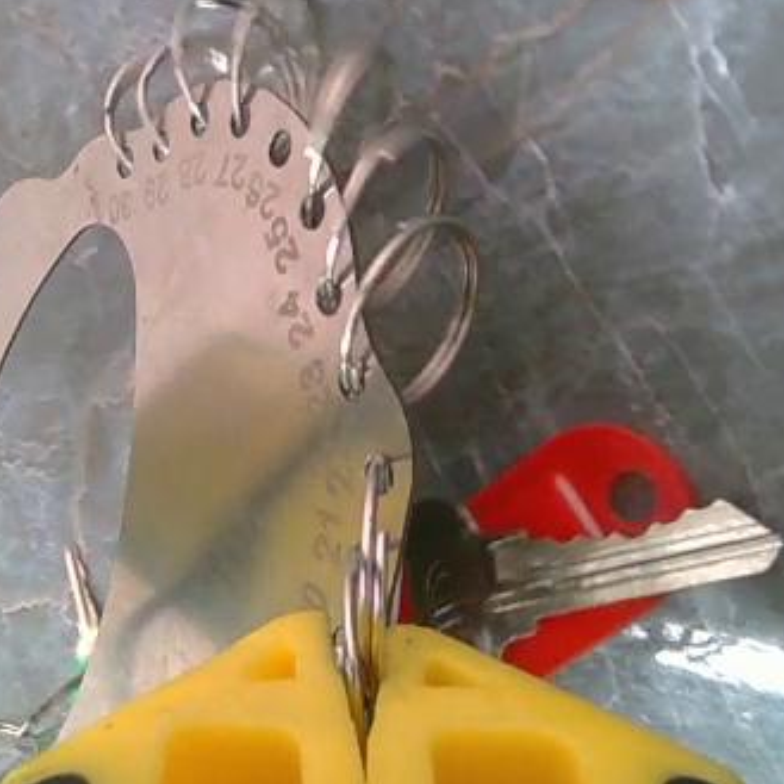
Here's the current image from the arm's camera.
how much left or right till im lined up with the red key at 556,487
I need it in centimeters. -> 2.2 to the right
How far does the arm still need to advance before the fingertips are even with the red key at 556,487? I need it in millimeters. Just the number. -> 25
